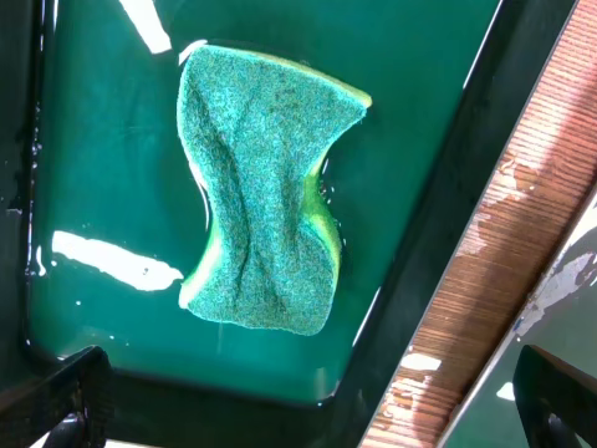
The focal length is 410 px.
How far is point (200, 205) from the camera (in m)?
0.191
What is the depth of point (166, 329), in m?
0.216
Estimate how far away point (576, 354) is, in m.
0.241
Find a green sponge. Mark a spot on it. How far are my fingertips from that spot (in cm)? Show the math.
Where the fingertips would meet: at (309, 368), depth ≈ 9.5 cm
Green sponge: at (268, 111), depth ≈ 14.6 cm
Forward = object depth − fingertip depth = 14.6 − 9.5 = 5.1 cm
Right of the fingertips ≈ -1.6 cm
Down from the fingertips ≈ -7.5 cm
Total distance = √(forward² + right² + down²) = √(5.1² + (-1.6)² + (-7.5)²) = 9.2 cm
